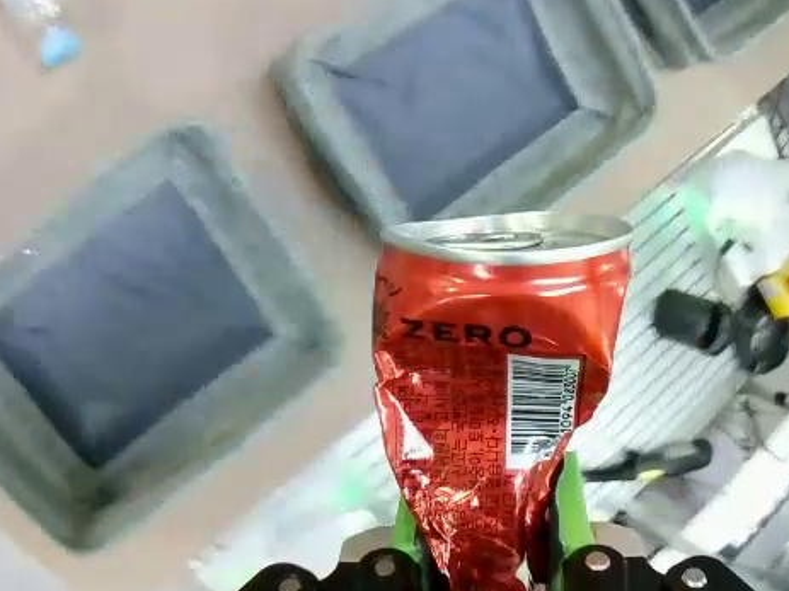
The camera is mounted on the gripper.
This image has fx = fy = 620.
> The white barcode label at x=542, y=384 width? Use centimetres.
It's about 1.3 centimetres across.
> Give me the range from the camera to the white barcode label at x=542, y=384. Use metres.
0.112 metres.
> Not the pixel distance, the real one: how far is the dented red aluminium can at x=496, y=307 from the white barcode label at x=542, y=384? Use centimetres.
About 1.7 centimetres apart.
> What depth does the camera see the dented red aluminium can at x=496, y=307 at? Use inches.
Maybe 4.2 inches.
